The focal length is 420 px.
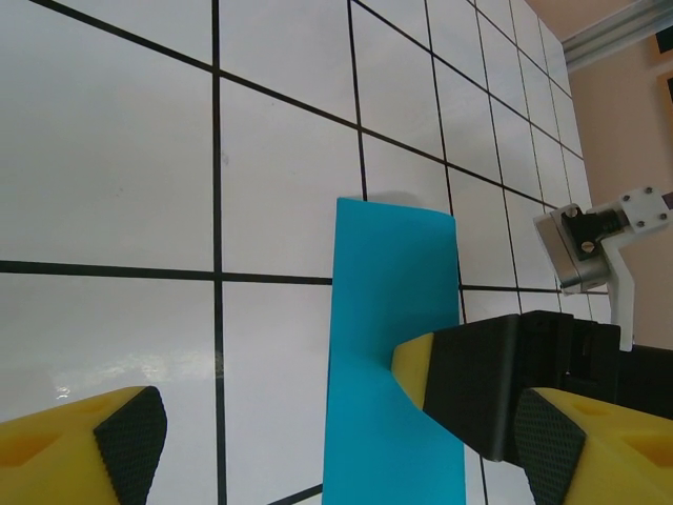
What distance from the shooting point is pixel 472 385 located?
0.18m

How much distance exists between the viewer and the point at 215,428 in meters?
0.17

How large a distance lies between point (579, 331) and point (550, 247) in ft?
0.17

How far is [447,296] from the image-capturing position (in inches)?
10.34

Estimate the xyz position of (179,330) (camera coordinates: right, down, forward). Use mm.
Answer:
(-62, 30, 166)

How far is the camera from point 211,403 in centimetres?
17.0

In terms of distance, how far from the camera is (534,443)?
0.282 feet

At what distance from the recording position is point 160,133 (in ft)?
0.57

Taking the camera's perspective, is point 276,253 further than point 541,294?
No

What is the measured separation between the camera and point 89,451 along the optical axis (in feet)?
0.22

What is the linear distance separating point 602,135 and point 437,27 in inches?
17.23

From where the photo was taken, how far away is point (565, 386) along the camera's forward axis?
16.7 centimetres

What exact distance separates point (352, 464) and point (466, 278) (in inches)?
6.81

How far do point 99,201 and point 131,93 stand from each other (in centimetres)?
4.9

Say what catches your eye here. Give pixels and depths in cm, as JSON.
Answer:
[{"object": "paper", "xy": [384, 317], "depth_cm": 23.9}]

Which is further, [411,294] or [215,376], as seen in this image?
[411,294]

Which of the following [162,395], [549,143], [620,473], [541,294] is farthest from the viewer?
[549,143]

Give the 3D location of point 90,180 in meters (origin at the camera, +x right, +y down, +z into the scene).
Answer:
(-0.091, -0.028, 0.154)
